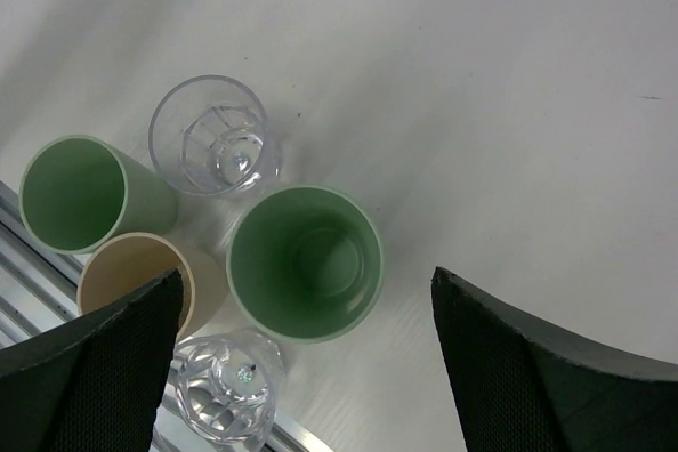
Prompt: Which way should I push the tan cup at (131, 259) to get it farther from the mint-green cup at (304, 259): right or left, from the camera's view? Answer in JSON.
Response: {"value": "left"}

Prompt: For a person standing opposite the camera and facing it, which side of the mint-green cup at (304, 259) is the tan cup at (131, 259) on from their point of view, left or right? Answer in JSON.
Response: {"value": "right"}

